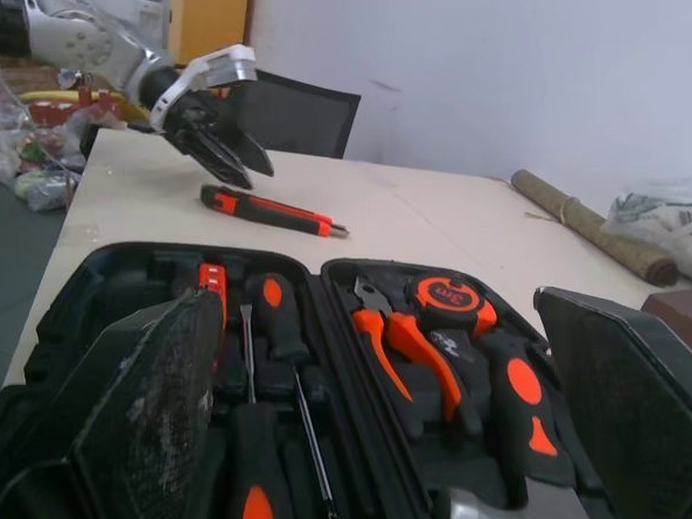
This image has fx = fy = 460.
Query: Pixel 582,247 is how far from the camera (cm)? A rough figure will do. Leave out the unit.
Result: 64
Query: Check which of pixel 643,419 and pixel 231,242 is farther from the camera.
Result: pixel 231,242
Query: Could you check which is nearer to the camera, pixel 251,304 or pixel 459,391?
Result: pixel 459,391
Query: What's the camera depth reading for pixel 631,341 (cm)? A rough figure will do. Leave out the unit.
Result: 7
Query: Could you estimate how far pixel 586,415 is from the camera (cm)? A rough figure will do. Leave out the unit.
Result: 8
